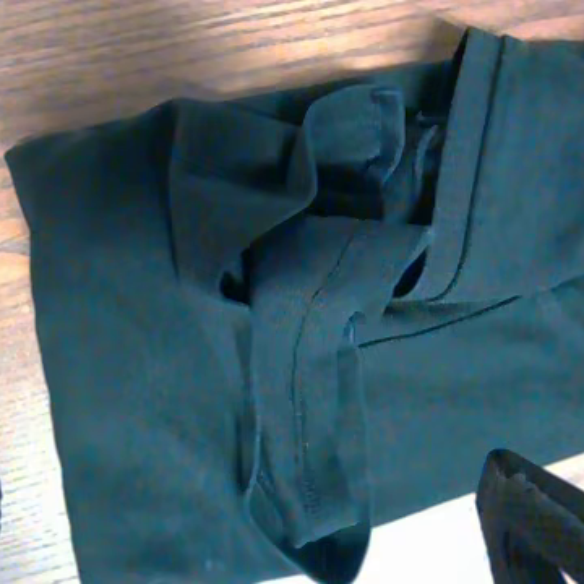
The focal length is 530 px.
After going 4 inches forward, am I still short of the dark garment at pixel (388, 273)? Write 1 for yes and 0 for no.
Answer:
1
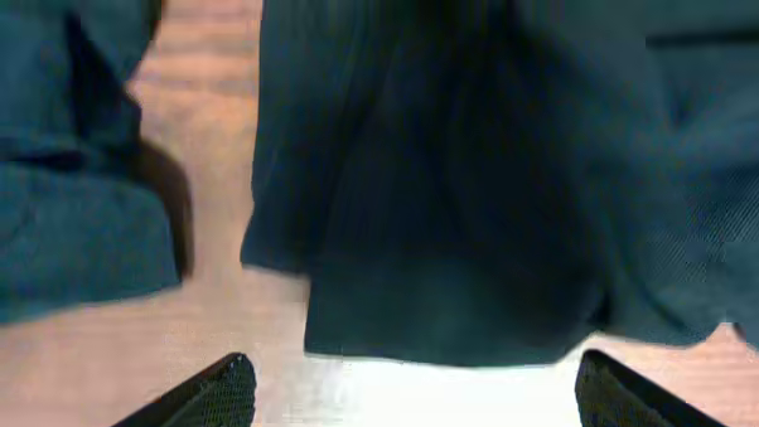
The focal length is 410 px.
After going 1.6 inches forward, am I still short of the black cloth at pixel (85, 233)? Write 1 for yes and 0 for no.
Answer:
1
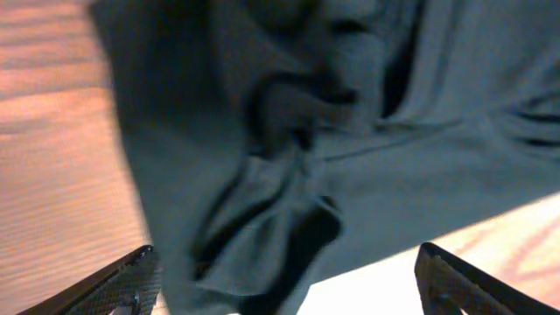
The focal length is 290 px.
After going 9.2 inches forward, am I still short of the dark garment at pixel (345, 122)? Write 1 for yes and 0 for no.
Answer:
0
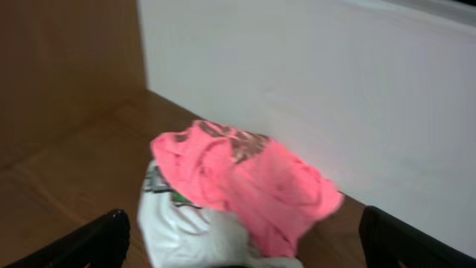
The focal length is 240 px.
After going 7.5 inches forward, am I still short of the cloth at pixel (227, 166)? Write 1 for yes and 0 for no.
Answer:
1
